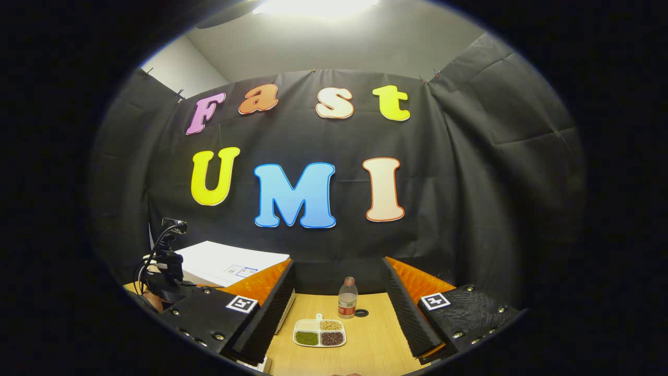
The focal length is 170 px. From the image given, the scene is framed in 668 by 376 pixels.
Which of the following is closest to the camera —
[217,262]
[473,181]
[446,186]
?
[217,262]

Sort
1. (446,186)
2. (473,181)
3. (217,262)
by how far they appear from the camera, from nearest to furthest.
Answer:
1. (217,262)
2. (473,181)
3. (446,186)

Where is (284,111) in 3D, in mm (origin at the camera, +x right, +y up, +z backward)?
(-242, 431, -683)

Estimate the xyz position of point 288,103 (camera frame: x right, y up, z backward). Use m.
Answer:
(-0.230, 0.486, -0.687)

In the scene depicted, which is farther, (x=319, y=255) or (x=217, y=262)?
(x=319, y=255)

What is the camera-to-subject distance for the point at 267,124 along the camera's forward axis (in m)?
0.67

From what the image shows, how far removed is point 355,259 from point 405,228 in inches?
10.49

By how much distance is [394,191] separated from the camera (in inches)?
26.78

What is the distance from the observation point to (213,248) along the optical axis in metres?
0.50

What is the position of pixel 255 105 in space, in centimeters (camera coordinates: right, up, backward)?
(-40.6, 49.3, -66.9)

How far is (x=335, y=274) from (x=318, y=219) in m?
0.29

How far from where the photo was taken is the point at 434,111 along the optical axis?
67.1cm

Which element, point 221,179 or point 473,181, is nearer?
point 473,181

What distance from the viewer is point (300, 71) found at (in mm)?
704

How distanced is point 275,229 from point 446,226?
2.455 ft

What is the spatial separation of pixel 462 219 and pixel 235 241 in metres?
1.02

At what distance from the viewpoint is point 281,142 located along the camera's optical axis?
676mm

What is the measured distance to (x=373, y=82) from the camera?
72.1cm

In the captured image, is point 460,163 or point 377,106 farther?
point 377,106

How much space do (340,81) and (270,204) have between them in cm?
79.2

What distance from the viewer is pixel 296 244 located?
654 millimetres

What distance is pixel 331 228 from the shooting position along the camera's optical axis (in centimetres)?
66.7

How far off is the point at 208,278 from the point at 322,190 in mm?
552
